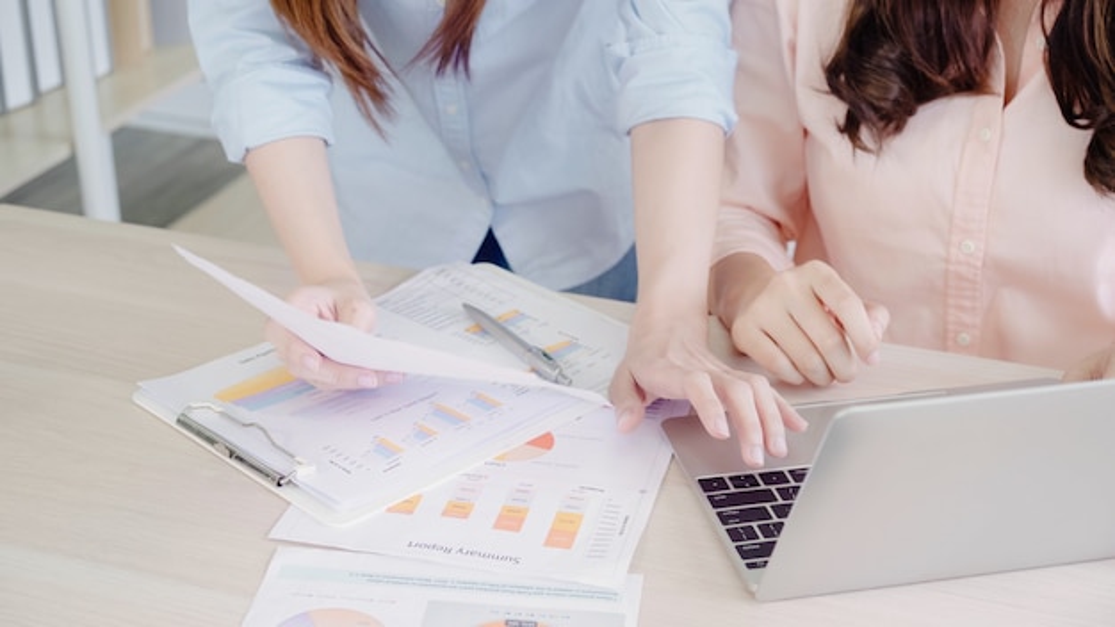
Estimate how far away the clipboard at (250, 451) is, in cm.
80.8
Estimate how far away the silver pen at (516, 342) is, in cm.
95.7
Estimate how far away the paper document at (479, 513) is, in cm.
76.4
